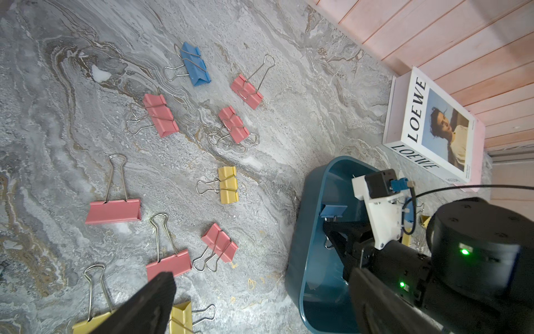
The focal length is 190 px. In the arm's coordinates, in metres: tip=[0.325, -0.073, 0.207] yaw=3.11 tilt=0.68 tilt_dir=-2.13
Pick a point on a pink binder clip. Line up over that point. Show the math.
Pink binder clip: pixel (121, 210)
Where the gripper would land: (212, 222)
Gap right in the image ≈ -0.109 m
Gap up in the image ≈ 0.021 m
Image right, in the arm's axes = (cos(yaw), sin(yaw)) = (cos(3.11), sin(3.11)) = (-1.000, 0.032)
Image up, in the arm's axes = (-sin(yaw), cos(yaw)) = (-0.032, -1.000)
Move = gap right × image right + gap up × image up = -0.109 × (-1.000, 0.032) + 0.021 × (-0.032, -1.000) = (0.108, -0.024) m
Goal = tip + move = (0.325, -0.073) + (0.108, -0.024) = (0.433, -0.097) m
Length of the move = √(0.108² + (-0.024)²) = 0.111 m
Lined up before moving (within 0.02 m)? 0.111 ≥ 0.02, so no
